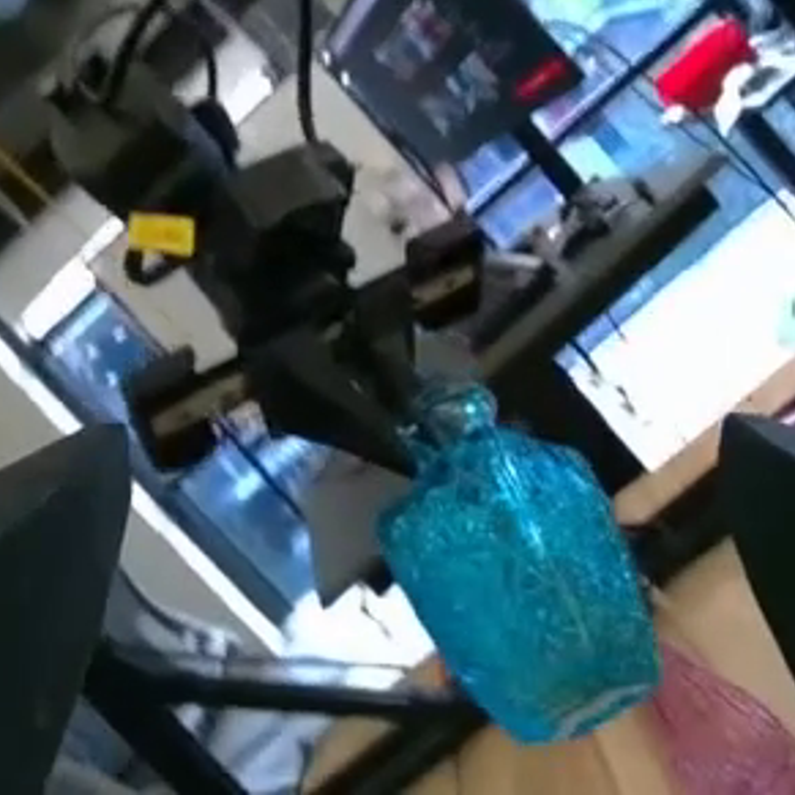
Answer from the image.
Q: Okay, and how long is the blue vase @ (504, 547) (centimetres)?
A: 13.0cm
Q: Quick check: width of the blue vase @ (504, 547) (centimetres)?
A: 8.2cm
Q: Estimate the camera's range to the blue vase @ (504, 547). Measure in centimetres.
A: 30.7cm
